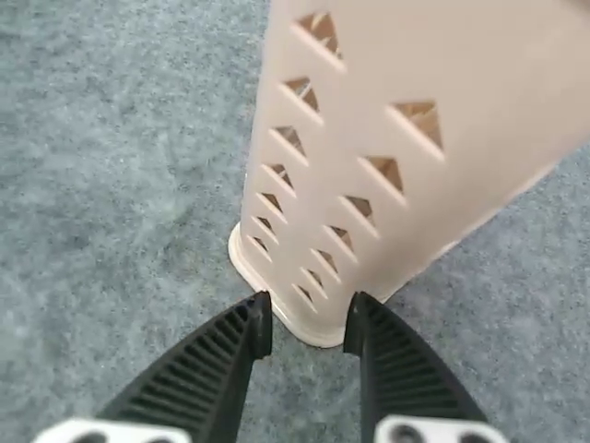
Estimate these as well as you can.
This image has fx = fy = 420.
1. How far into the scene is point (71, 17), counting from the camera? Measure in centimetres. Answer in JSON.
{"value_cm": 22.7}
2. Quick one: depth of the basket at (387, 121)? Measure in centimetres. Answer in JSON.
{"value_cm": 8.2}
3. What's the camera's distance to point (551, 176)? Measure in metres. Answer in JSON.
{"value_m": 0.240}
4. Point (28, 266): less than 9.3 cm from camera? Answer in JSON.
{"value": false}
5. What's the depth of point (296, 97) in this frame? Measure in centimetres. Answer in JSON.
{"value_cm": 9.8}
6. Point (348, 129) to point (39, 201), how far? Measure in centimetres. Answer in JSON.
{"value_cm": 14.0}
